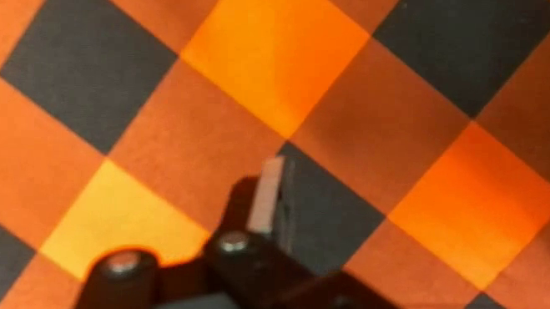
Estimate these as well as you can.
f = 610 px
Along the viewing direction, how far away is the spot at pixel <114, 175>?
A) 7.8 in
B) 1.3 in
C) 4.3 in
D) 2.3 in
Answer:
A
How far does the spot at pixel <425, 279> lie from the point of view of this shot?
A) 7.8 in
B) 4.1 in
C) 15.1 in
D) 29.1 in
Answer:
A
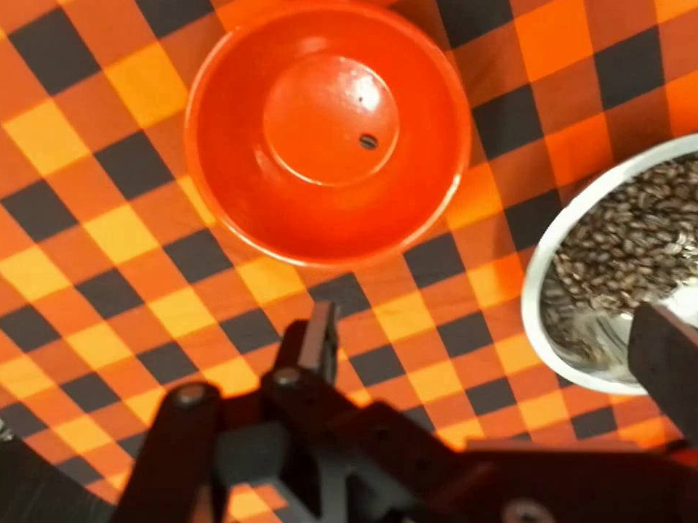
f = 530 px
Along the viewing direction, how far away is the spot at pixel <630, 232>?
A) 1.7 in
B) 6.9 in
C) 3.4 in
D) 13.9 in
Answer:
D
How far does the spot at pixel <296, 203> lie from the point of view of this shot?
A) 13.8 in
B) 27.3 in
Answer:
A
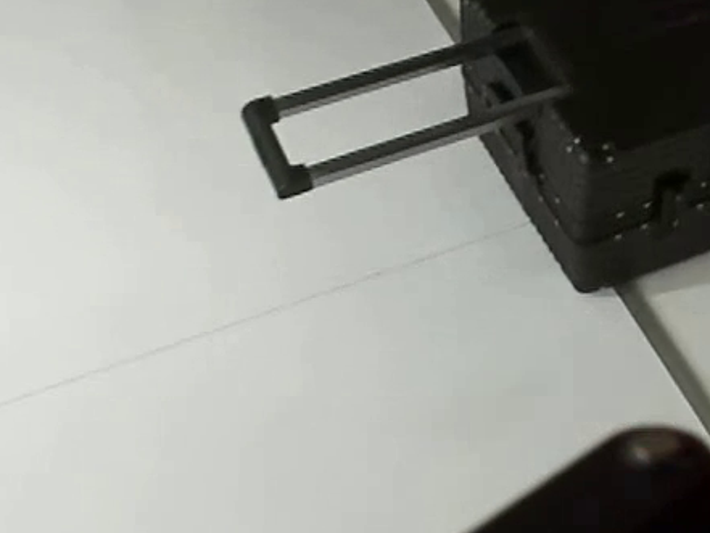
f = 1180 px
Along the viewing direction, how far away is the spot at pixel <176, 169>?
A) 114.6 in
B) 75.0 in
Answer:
B
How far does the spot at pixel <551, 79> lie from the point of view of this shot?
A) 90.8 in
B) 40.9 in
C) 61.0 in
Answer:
C
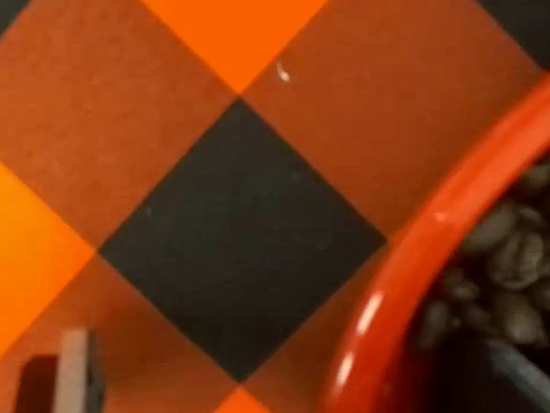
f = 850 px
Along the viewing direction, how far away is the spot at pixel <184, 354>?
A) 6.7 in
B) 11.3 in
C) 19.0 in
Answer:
A
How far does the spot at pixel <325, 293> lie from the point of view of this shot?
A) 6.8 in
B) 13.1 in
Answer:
A
